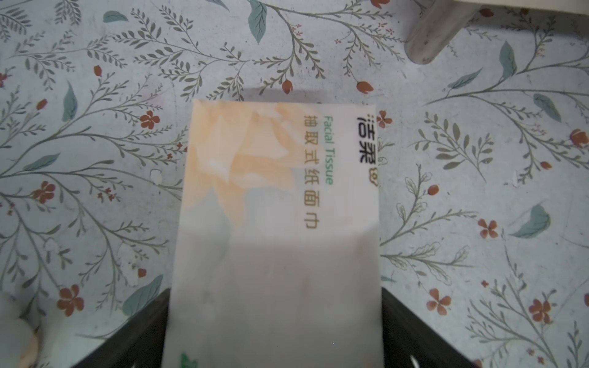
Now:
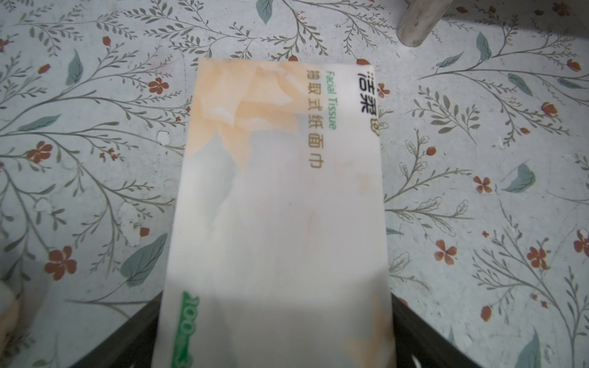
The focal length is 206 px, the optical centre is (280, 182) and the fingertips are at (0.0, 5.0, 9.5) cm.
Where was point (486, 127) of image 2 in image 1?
[500, 161]
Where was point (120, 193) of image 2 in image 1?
[118, 234]
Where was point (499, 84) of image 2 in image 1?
[521, 108]
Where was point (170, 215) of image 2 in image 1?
[164, 258]
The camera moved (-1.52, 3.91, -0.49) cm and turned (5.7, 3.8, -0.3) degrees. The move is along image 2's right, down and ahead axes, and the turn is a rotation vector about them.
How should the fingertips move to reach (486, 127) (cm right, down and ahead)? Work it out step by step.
In image 1: (500, 161)
Lens distortion: small
Without the rotation = (500, 161) rotated by (-5.7, -3.8, 0.3) degrees = (472, 183)
Parallax in y = 183 − 127 = 56 px
Pixels from centre = 183 − 182 = 1 px
Depth = (focal length × move down − pixels from centre × move ahead) / parallax = (206 × 3.91 − 1 × (-0.49)) / 56 = (805.46 − (-0.49)) / 56 = 805.95 / 56 = 14.4 cm
Right of the camera ≈ 14.5 cm
Down from the camera ≈ -3.6 cm
Offset = (right, down, depth) − fingertips = (14.5, -3.6, 14.4) − (0.0, 5.0, 9.5) = (14.5, -8.6, 4.9) cm
Between the fingers? no
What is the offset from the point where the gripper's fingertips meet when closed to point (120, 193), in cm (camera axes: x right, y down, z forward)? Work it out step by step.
In image 1: (118, 234)
Lens distortion: small
Without the rotation = (118, 234) rotated by (-5.7, -3.8, 0.3) degrees = (88, 259)
Parallax in y = 259 − 193 = 66 px
Pixels from centre = 259 − 182 = 77 px
Depth = (focal length × move down − pixels from centre × move ahead) / parallax = (206 × 3.91 − 77 × (-0.49)) / 66 = (805.46 − (-37.73)) / 66 = 843.19 / 66 = 12.8 cm
Right of the camera = (x − centre x) × depth / focal length = (120 − 280) × 12.8 / 206 = -9.9 cm
Down from the camera = (y − centre y) × depth / focal length = (193 − 182) × 12.8 / 206 = 0.7 cm
Offset = (right, down, depth) − fingertips = (-9.9, 0.7, 12.8) − (0.0, 5.0, 9.5) = (-9.9, -4.3, 3.3) cm
Between the fingers? no
